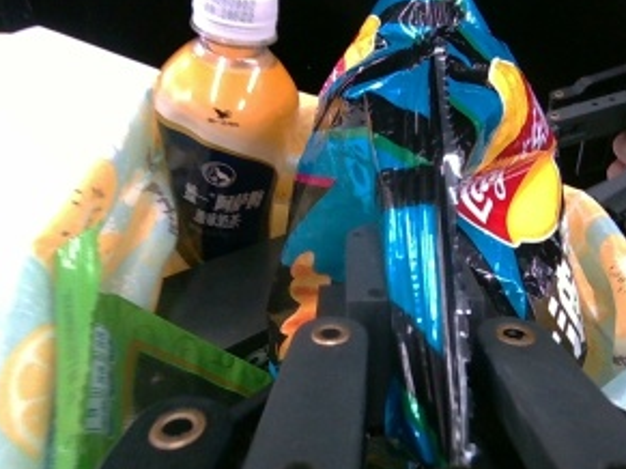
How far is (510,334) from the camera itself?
0.074 metres

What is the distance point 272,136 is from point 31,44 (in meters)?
0.377

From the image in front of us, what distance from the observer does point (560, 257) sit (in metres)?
0.101

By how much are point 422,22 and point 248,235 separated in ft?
0.487

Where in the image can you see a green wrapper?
[93, 338]

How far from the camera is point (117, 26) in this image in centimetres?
117.6

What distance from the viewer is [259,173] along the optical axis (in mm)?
203

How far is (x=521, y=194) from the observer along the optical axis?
101 mm

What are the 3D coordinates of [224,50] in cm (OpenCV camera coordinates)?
(-3.3, -7.0, 18.1)

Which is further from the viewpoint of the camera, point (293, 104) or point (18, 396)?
point (293, 104)

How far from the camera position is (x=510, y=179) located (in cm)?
10.2

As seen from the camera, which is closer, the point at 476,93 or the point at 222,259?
the point at 476,93

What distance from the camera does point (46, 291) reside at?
12.2 cm

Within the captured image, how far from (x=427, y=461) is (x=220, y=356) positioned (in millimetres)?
110

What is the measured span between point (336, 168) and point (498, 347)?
53 millimetres

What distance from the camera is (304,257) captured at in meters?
0.125

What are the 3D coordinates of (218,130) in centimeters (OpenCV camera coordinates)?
(-3.6, -4.1, 18.5)

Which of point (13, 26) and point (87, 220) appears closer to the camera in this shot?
point (87, 220)
